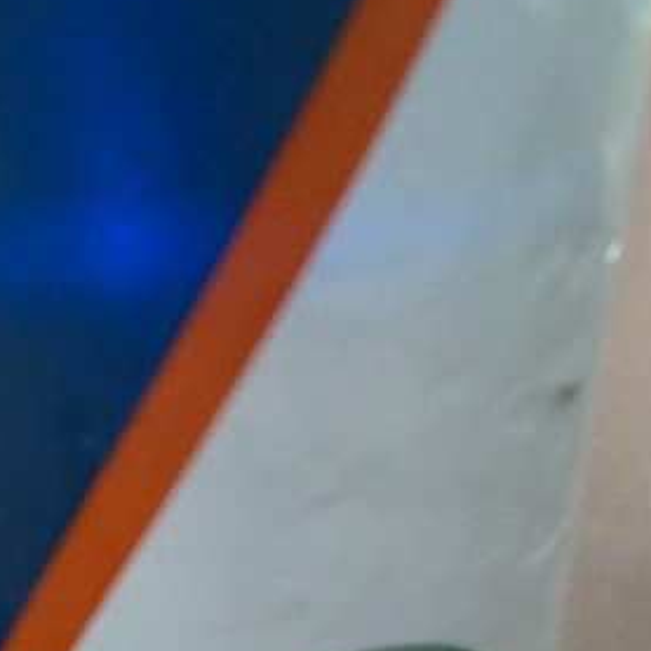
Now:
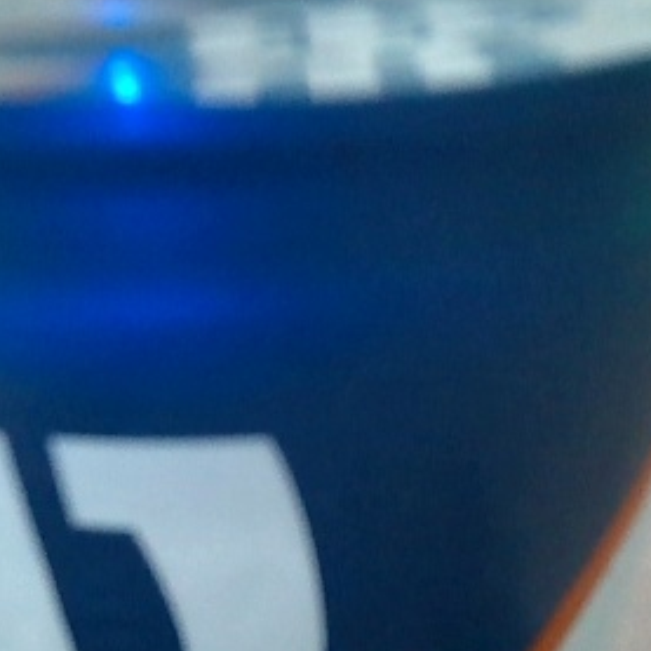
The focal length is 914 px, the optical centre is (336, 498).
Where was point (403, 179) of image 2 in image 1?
out of view
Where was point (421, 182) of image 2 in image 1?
out of view
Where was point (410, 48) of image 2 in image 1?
out of view
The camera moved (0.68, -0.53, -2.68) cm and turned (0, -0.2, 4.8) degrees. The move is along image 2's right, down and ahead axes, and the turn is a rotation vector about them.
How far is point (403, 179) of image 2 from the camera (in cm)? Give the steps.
In image 1: out of view, so can't triangulate
Depth by eye ≈ 6.2 cm
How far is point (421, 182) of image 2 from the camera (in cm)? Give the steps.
In image 1: out of view, so can't triangulate
Depth by eye ≈ 6.3 cm
